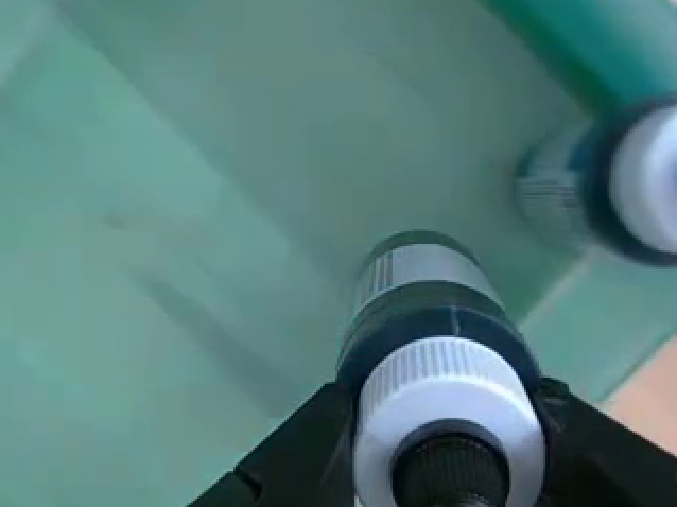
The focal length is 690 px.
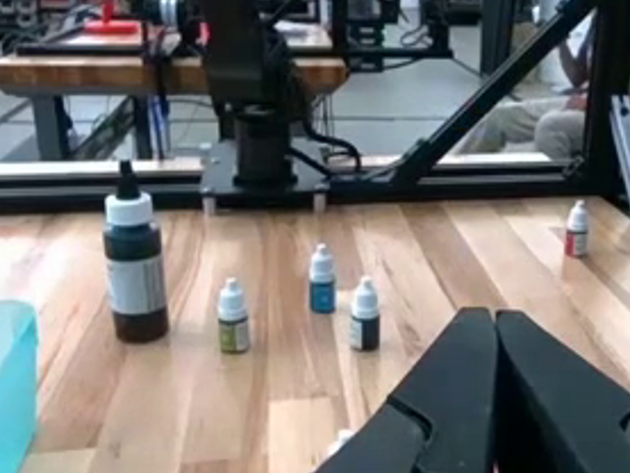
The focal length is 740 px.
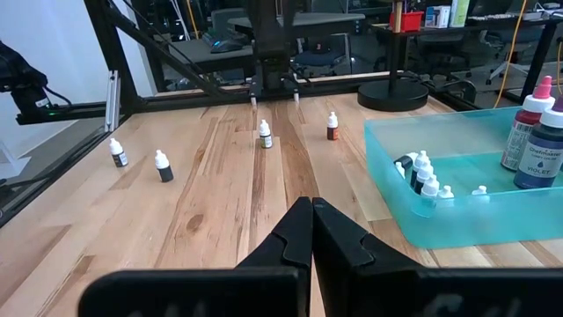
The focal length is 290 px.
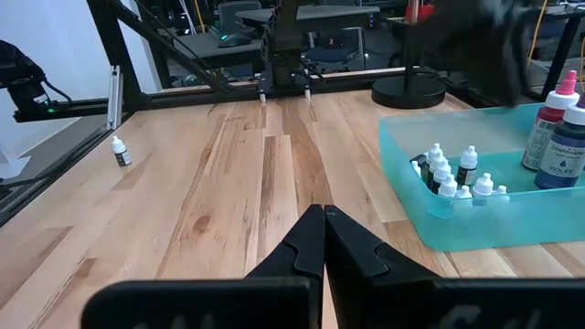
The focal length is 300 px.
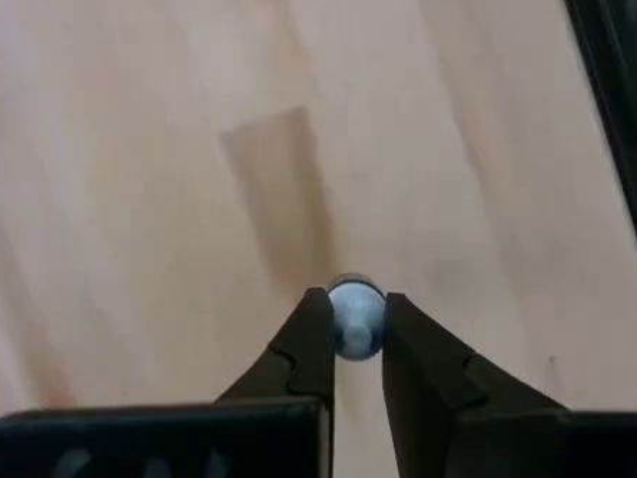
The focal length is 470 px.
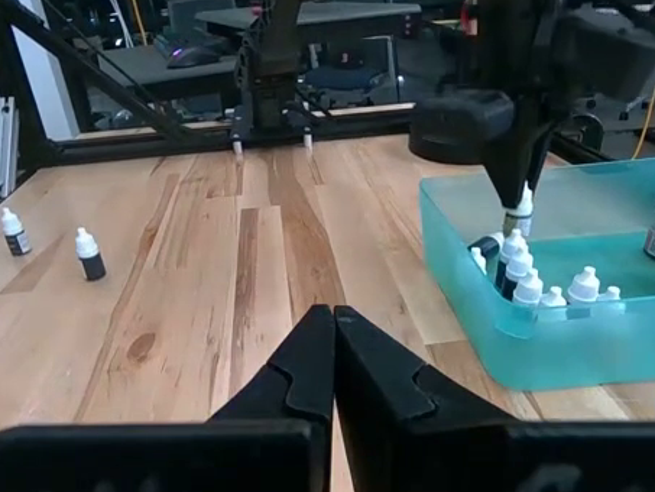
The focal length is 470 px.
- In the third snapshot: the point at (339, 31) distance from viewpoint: 1.17 meters
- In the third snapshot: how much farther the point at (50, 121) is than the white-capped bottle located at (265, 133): 0.22 meters
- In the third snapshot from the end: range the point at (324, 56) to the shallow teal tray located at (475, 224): 3.20 meters
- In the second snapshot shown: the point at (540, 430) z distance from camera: 0.07 meters
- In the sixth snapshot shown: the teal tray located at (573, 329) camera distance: 0.26 meters
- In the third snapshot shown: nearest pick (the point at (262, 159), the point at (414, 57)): the point at (262, 159)
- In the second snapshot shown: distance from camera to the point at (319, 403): 0.44 meters
